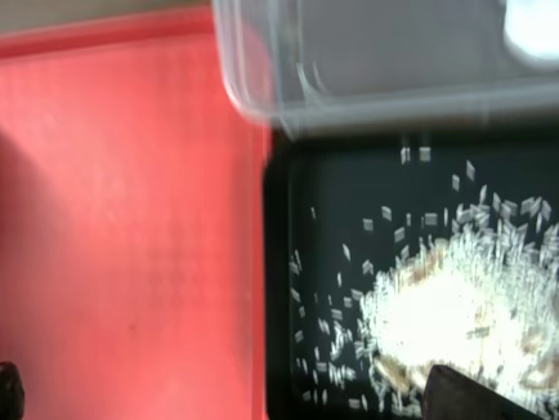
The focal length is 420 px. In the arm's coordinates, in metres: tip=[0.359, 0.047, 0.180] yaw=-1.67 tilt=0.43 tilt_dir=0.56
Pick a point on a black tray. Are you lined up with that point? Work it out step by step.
Black tray: at (343, 175)
Spot straight below the gripper: (300, 258)
Gap right in the picture ≈ 0.025 m
Gap up in the picture ≈ 0.054 m
Picture right, in the arm's axes = (cos(yaw), sin(yaw)) = (cos(-1.67), sin(-1.67)) = (-0.099, -0.995)
Picture up, in the arm's axes = (-sin(yaw), cos(yaw)) = (0.995, -0.099)
Move = gap right · picture right + gap up · picture up = 0.025 · (-0.099, -0.995) + 0.054 · (0.995, -0.099) = (0.051, -0.030) m
Goal = tip + move = (0.359, 0.047) + (0.051, -0.030) = (0.410, 0.017) m
Length of the move = √(0.051² + (-0.030)²) = 0.059 m
Lined up (within 0.02 m)? 0.059 ≥ 0.02, so no
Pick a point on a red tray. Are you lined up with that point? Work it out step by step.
Red tray: at (90, 150)
Spot straight below the gripper: (300, 258)
Gap right in the picture ≈ -0.157 m
Gap up in the picture ≈ 0.074 m
Picture right, in the arm's axes = (cos(yaw), sin(yaw)) = (cos(-1.67), sin(-1.67)) = (-0.099, -0.995)
Picture up, in the arm's axes = (-sin(yaw), cos(yaw)) = (0.995, -0.099)
Move = gap right · picture right + gap up · picture up = -0.157 · (-0.099, -0.995) + 0.074 · (0.995, -0.099) = (0.089, 0.149) m
Goal = tip + move = (0.359, 0.047) + (0.089, 0.149) = (0.448, 0.196) m
Length of the move = √(0.089² + 0.149²) = 0.174 m
Lined up (within 0.02 m)? 0.174 ≥ 0.02, so no
